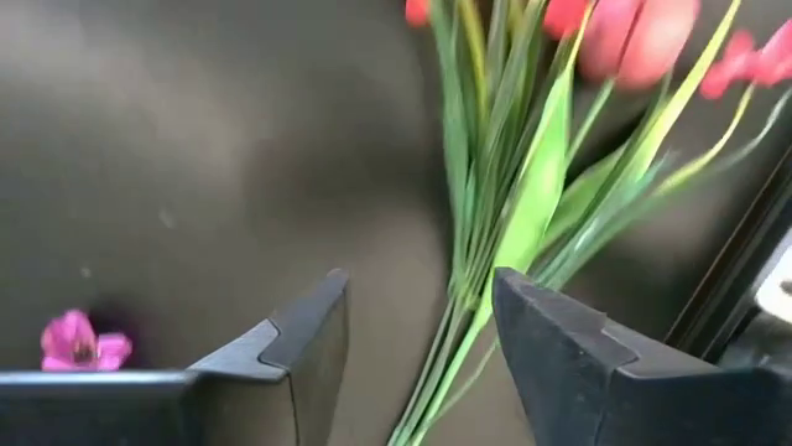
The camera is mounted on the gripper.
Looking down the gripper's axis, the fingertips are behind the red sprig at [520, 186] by 6 centimetres.
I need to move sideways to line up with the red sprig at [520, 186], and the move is 4 centimetres to the right.
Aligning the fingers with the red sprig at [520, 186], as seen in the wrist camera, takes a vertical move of 1 centimetre up.
